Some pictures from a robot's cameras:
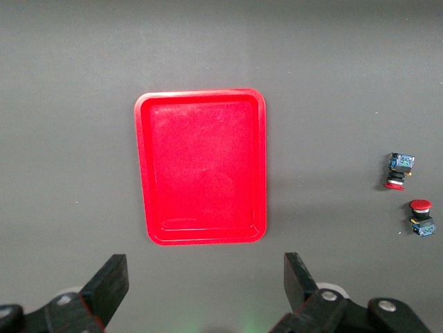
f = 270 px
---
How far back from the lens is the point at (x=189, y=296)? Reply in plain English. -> From the lens, the point at (x=189, y=296) is about 66.2 cm away.
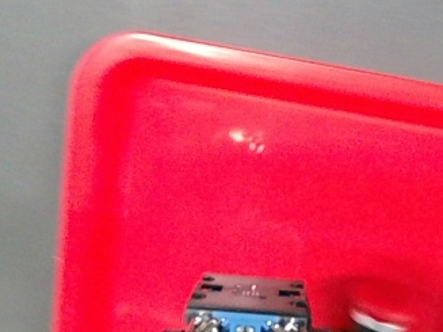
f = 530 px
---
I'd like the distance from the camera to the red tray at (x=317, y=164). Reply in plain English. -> From the lens, the red tray at (x=317, y=164) is about 30.1 cm away.
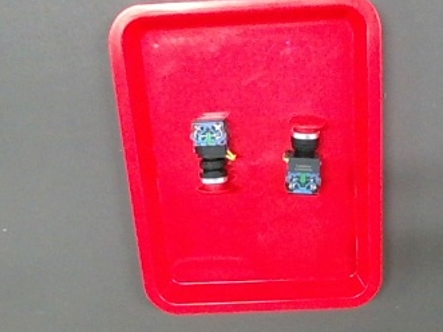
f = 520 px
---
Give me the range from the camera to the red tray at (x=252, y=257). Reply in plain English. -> The estimated depth of the red tray at (x=252, y=257) from the camera is 59.1 cm.
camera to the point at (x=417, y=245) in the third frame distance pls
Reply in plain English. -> Relative to the camera, the point at (x=417, y=245) in the third frame sits at a depth of 56.1 cm.
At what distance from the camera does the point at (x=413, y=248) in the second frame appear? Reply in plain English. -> From where the picture was taken, the point at (x=413, y=248) in the second frame is about 30.2 cm away.
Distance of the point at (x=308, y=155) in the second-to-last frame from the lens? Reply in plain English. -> By my estimate, the point at (x=308, y=155) in the second-to-last frame is 30.1 cm from the camera.
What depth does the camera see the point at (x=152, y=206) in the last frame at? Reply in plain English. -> The image puts the point at (x=152, y=206) in the last frame at a depth of 57.9 cm.
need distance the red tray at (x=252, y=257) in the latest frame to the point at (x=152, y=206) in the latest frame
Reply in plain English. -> Measured point to point, the red tray at (x=252, y=257) in the latest frame and the point at (x=152, y=206) in the latest frame are 12.6 cm apart.
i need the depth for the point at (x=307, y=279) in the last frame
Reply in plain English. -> Looking through the camera, the point at (x=307, y=279) in the last frame is about 58.7 cm away.
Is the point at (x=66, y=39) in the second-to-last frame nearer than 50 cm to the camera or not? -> yes
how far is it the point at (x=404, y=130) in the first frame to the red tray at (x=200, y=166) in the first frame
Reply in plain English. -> Straight-line distance, the point at (x=404, y=130) in the first frame to the red tray at (x=200, y=166) in the first frame: 45.1 cm.
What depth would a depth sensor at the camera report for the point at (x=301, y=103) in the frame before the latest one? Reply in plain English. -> The z-distance from the camera to the point at (x=301, y=103) in the frame before the latest one is 29.5 cm.
